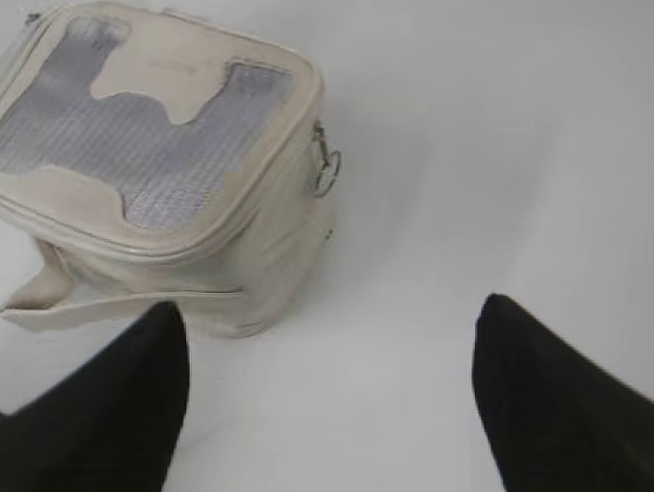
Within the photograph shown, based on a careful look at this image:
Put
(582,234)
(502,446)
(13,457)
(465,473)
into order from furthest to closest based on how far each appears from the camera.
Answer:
(582,234) → (465,473) → (502,446) → (13,457)

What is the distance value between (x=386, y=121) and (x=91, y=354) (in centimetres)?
26.8

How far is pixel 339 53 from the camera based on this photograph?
479 mm

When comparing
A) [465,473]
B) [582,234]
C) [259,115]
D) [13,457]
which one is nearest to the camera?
[13,457]

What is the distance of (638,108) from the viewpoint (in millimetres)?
432

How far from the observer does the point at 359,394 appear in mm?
356

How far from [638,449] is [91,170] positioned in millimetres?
263

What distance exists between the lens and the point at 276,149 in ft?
0.89

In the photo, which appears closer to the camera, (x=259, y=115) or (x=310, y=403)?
(x=259, y=115)

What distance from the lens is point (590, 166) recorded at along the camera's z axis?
0.41 meters

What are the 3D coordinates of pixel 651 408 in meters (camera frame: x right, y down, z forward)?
(0.044, 0.022, 0.079)

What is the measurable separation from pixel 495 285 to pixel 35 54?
0.31 m

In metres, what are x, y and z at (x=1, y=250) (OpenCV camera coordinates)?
(-0.233, 0.003, 0.420)

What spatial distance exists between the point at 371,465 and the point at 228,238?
0.17 m

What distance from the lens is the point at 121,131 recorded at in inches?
11.26

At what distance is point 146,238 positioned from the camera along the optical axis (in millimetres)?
258

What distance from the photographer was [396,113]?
447 mm

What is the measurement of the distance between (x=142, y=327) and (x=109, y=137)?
0.21 m

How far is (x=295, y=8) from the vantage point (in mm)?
504

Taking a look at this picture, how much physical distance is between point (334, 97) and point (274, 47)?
16.0cm

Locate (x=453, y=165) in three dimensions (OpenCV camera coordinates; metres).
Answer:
(0.094, -0.060, 0.423)

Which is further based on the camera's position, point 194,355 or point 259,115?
point 194,355
